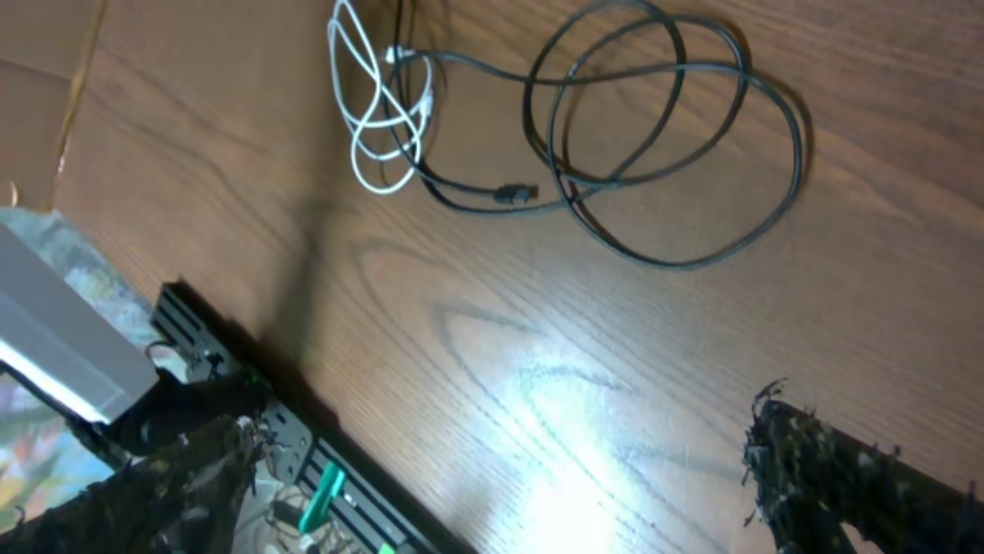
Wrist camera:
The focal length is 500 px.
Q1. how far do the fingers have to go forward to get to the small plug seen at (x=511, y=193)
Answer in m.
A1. 0.33

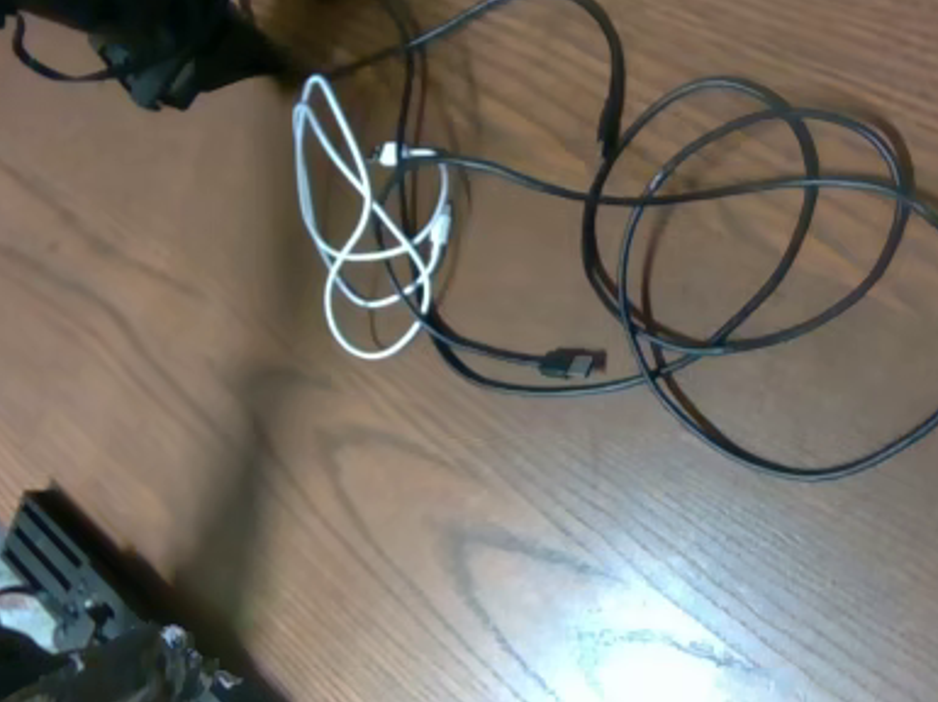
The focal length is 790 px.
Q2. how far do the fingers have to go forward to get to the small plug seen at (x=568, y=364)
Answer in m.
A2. 0.33

